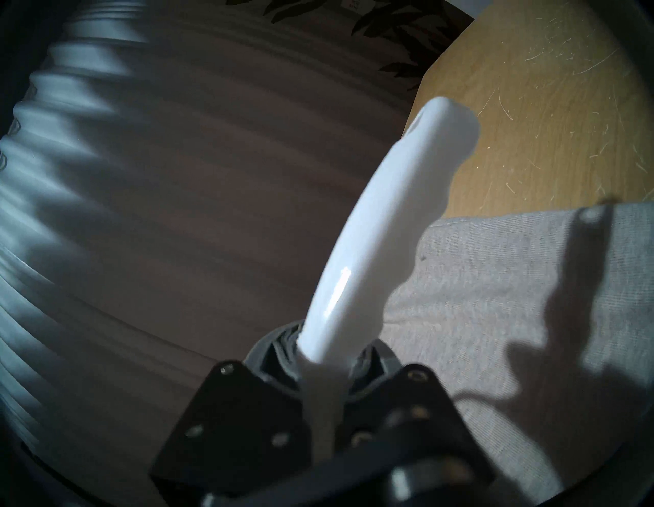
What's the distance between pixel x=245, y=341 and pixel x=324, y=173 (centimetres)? 82.6 centimetres
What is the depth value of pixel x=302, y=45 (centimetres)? 105.3 centimetres
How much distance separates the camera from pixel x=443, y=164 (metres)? 0.075 metres
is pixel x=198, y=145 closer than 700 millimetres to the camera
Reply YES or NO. NO
